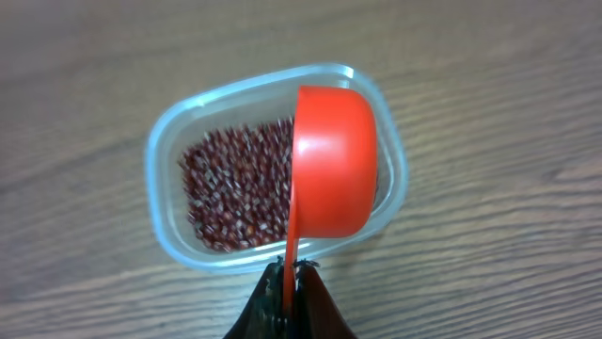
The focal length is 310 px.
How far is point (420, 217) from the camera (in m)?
0.25
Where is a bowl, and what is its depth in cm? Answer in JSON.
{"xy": [256, 100], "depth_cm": 21.2}
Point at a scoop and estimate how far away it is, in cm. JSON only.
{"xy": [335, 140], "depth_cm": 9.7}
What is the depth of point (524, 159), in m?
0.25
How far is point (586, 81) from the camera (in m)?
0.27
